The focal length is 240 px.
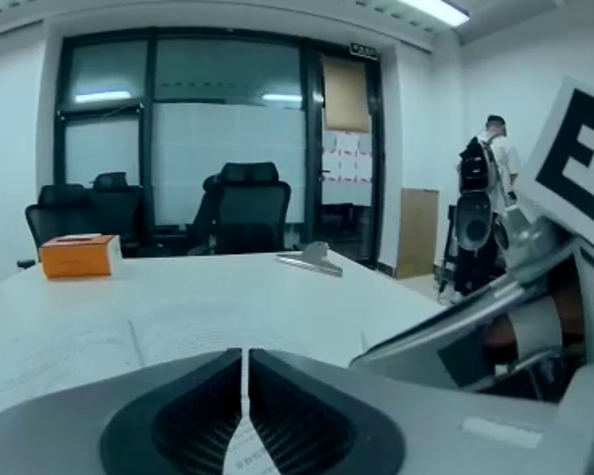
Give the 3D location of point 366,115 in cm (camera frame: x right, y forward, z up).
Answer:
(81.5, 259.0, 135.8)

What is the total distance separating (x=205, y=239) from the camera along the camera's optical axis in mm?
1704

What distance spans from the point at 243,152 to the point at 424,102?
209.3cm

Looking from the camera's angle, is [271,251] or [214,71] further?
[214,71]

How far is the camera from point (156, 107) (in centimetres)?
181.6

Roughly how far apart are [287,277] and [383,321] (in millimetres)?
198

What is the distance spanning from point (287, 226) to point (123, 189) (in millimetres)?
1611

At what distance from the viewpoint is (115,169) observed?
1.752 m

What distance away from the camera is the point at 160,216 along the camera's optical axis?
2003 millimetres

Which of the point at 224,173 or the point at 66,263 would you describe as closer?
the point at 66,263

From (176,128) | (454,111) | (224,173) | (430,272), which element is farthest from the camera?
(430,272)

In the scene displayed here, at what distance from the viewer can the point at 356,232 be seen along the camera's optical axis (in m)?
2.836

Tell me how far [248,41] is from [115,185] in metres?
1.935

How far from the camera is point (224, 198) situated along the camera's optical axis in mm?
1409

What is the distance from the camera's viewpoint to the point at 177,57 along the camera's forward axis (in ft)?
5.882

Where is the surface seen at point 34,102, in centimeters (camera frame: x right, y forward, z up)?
(-208.8, 110.1, 115.5)

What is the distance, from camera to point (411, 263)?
269.6cm
